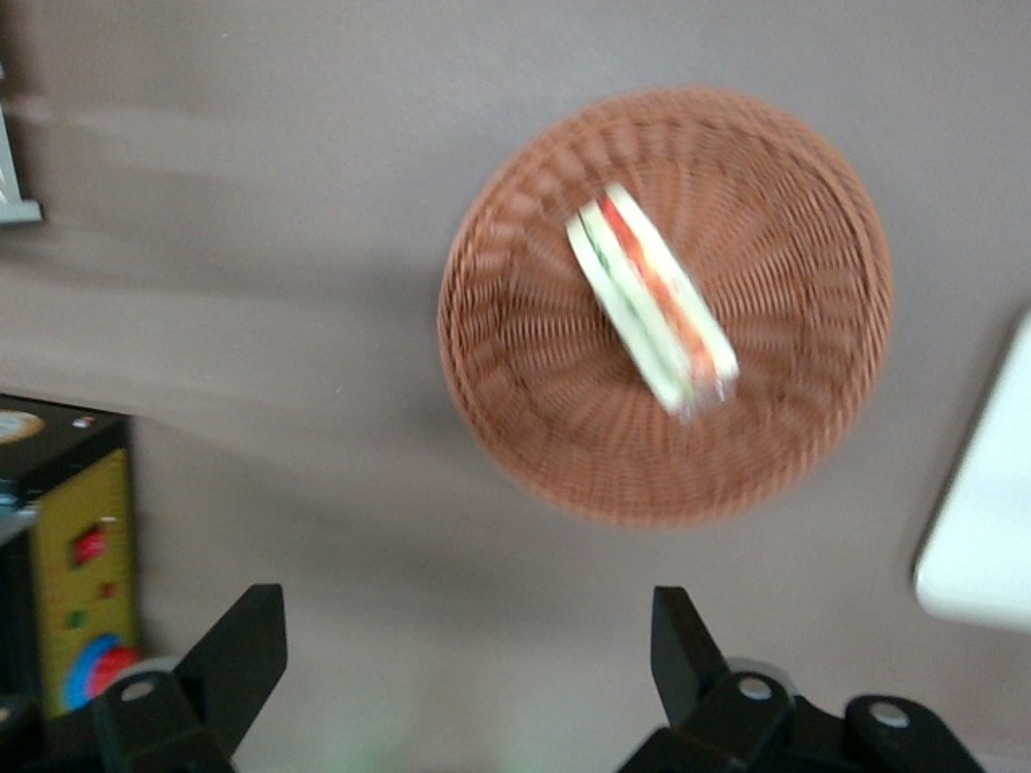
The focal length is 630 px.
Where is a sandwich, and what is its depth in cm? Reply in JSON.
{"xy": [651, 300], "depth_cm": 36.5}
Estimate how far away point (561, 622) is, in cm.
55.5
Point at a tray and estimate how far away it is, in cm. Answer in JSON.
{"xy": [986, 532], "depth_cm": 50.7}
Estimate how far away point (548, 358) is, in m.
0.465
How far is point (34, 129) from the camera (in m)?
0.438
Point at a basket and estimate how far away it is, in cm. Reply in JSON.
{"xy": [516, 403], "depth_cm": 46.9}
